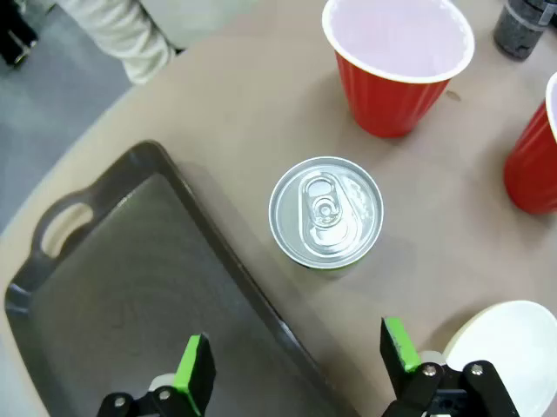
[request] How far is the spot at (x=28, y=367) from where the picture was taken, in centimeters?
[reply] 21.2 centimeters
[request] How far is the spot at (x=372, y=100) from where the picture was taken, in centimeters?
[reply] 19.1 centimeters
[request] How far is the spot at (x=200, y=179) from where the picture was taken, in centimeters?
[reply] 26.1 centimeters
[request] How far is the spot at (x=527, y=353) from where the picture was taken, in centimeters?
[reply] 17.7 centimeters
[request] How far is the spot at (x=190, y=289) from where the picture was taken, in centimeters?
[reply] 23.1 centimeters
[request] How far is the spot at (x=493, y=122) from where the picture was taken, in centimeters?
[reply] 24.5 centimeters
